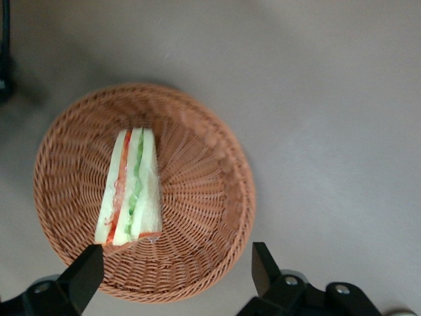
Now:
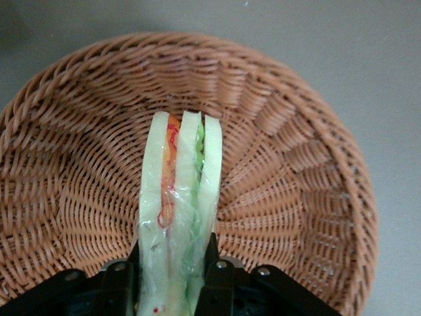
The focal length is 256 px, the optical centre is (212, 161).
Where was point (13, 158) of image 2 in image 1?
[51, 163]
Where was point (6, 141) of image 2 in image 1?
[46, 154]
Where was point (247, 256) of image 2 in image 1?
[191, 204]
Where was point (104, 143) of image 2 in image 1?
[99, 148]
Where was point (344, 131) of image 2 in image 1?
[220, 122]
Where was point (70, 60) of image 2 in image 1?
[72, 106]
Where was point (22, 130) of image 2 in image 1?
[54, 148]
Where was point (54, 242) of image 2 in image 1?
[80, 213]
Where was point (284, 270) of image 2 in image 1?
[219, 212]
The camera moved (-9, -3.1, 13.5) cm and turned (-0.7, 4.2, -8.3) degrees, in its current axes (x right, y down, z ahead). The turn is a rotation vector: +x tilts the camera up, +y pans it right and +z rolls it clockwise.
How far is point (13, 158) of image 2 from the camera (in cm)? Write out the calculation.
In image 1: (51, 163)
Lens distortion: small
Without the rotation = (51, 163) rotated by (0.7, -4.2, 8.3) degrees = (25, 134)
Parallax in y = 134 - 158 = -24 px
Pixels from centre = 134 - 161 = -27 px
Depth = (focal length * move down - pixels from centre * move ahead) / parallax = (256 * (-3.1) - (-27) * 13.5) / (-24) = (-793.6 - (-364.5)) / (-24) = -429.1 / (-24) = 17.9 cm
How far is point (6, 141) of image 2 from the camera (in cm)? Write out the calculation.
In image 1: (46, 154)
Lens distortion: small
Without the rotation = (46, 154) rotated by (0.7, -4.2, 8.3) degrees = (21, 124)
Parallax in y = 124 - 141 = -17 px
Pixels from centre = 124 - 161 = -37 px
Depth = (focal length * move down - pixels from centre * move ahead) / parallax = (256 * (-3.1) - (-37) * 13.5) / (-17) = (-793.6 - (-499.5)) / (-17) = -294.1 / (-17) = 17.3 cm
